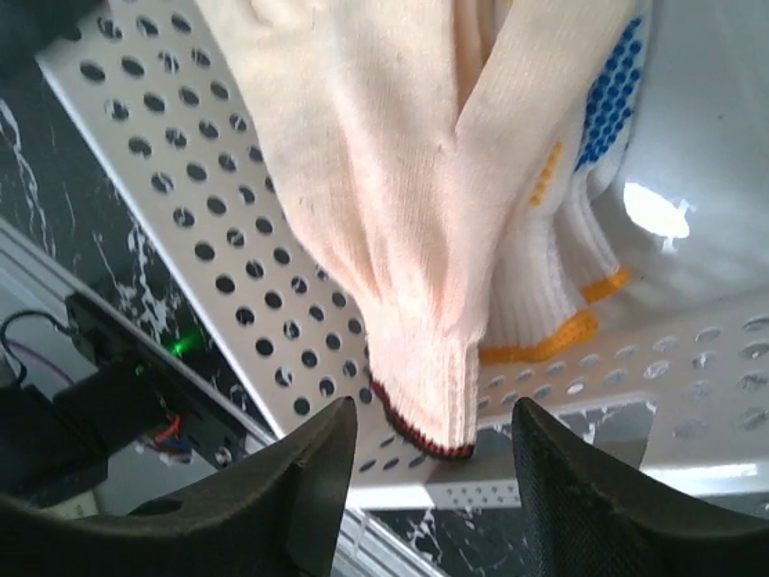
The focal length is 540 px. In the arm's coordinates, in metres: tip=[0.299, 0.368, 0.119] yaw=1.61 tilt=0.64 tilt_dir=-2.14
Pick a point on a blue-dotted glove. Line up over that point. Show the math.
Blue-dotted glove: pixel (609, 97)
Spot straight below the gripper: (523, 323)
Error right in the picture: about 0.015 m
Error up in the picture: about 0.074 m
Picture right, in the arm's axes = (cos(yaw), sin(yaw)) = (cos(1.61), sin(1.61)) = (-0.039, 0.999)
Picture up, in the arm's axes = (-sin(yaw), cos(yaw)) = (-0.999, -0.039)
Move = error right * picture right + error up * picture up = 0.015 * (-0.039, 0.999) + 0.074 * (-0.999, -0.039) = (-0.075, 0.012) m
New position = tip + move = (0.299, 0.368) + (-0.075, 0.012) = (0.224, 0.380) m
Length of the move = sqrt((-0.075)^2 + 0.012^2) = 0.076 m
Lined up before the move (within 0.02 m)? 0.076 >= 0.02, so no
